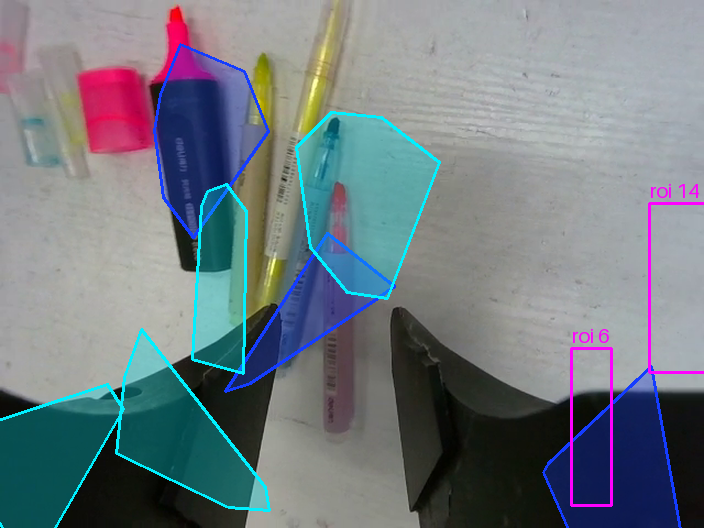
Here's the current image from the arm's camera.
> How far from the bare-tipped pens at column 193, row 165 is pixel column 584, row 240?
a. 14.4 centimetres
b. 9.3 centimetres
a.
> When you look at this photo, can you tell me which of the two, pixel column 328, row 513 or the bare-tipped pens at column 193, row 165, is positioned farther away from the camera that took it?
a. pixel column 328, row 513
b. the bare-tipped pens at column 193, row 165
a.
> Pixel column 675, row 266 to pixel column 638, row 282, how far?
1.2 centimetres
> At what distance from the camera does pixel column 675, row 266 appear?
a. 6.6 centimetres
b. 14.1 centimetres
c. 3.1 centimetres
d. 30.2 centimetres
b.
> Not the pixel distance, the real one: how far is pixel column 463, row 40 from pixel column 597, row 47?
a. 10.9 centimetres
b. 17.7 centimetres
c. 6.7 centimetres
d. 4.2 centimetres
d.
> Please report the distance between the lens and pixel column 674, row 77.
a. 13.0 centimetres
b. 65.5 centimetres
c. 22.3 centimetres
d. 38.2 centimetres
a.
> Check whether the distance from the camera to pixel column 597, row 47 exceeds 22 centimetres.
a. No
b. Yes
a.
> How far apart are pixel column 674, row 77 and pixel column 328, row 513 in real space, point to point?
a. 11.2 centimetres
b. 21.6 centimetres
b.
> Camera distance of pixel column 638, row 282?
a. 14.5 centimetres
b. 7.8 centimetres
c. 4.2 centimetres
a.
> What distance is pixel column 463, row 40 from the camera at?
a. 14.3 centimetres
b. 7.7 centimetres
a.
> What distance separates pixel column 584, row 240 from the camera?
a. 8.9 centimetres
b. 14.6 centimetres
b.
